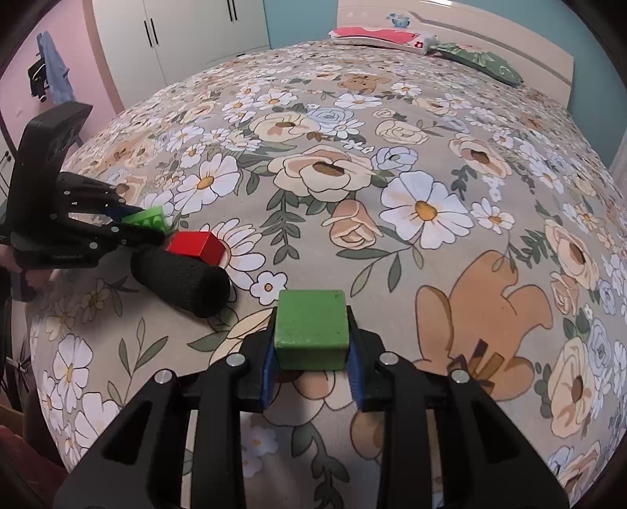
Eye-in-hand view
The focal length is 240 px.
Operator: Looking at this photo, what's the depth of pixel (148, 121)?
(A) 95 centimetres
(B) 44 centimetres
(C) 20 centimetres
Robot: (B)
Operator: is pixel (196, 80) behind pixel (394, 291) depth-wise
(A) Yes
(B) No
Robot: (A)
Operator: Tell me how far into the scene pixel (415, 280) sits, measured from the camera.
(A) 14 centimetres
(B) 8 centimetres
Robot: (A)
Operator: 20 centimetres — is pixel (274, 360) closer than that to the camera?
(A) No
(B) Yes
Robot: (B)
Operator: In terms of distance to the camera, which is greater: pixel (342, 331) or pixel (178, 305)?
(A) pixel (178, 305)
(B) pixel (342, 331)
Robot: (A)
